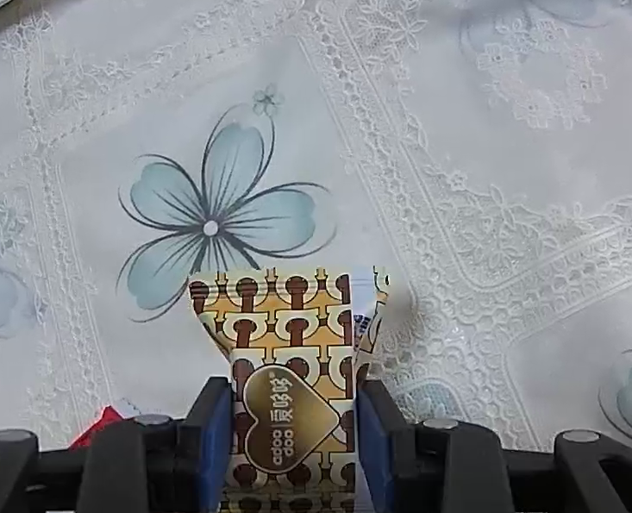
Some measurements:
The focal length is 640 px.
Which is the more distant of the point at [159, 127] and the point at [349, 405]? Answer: point at [159, 127]
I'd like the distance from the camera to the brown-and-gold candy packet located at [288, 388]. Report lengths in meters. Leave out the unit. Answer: 0.143
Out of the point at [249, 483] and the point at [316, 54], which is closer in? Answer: point at [249, 483]
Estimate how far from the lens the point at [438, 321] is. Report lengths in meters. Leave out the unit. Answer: 0.195
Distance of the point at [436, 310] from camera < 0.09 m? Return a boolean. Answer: false
